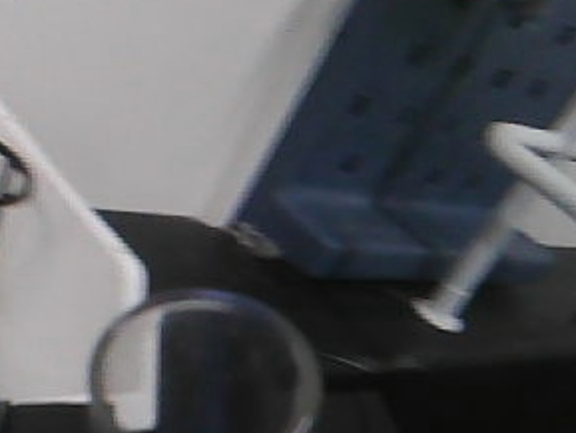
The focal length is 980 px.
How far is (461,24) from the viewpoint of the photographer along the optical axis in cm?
87.9

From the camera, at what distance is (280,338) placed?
0.335 ft

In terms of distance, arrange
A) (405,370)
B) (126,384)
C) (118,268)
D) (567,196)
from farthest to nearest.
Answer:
(405,370) → (567,196) → (118,268) → (126,384)

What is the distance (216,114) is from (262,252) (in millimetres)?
126

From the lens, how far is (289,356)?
0.10 meters

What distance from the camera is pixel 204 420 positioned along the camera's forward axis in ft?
0.31

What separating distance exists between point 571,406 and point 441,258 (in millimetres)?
246

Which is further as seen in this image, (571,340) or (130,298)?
(571,340)

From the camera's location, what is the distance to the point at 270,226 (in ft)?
2.76

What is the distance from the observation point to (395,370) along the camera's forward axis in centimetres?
79.0

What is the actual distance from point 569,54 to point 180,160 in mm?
437

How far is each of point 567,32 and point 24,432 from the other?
3.136 feet

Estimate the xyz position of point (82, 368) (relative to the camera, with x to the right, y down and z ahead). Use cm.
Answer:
(-10.2, 7.6, 47.9)

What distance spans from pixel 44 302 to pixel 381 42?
1.428 feet

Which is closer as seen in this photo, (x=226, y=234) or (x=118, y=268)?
(x=118, y=268)

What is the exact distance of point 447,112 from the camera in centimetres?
94.6

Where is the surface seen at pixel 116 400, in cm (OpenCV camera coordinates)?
(-1.7, 1.9, 9.8)

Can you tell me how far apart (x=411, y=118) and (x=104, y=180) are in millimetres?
305

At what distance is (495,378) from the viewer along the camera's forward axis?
35.65 inches

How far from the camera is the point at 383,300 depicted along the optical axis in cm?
88.9

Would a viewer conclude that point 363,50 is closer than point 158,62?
No

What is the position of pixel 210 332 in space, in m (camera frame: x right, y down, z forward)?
(-0.008, 0.012, 0.105)

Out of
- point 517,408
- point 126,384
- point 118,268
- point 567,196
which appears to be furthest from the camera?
point 517,408
